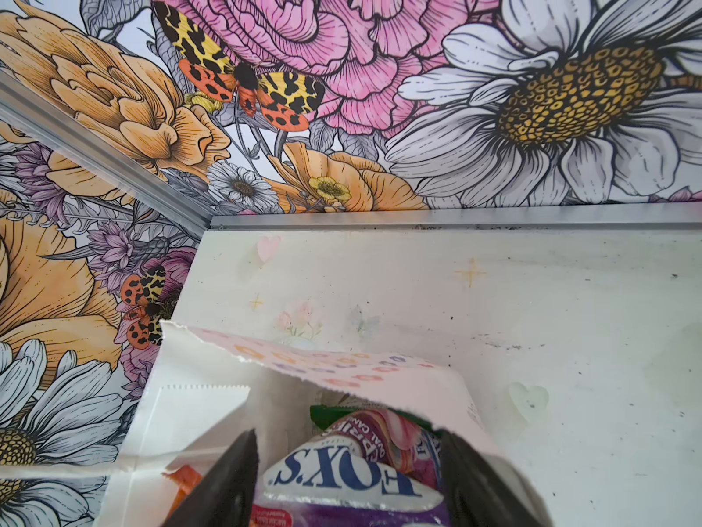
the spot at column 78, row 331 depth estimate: 48.1 centimetres
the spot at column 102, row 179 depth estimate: 50.8 centimetres
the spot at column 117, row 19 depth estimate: 28.3 centimetres
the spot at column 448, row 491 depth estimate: 8.0 centimetres
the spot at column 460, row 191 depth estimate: 37.7 centimetres
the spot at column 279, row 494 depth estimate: 13.5 centimetres
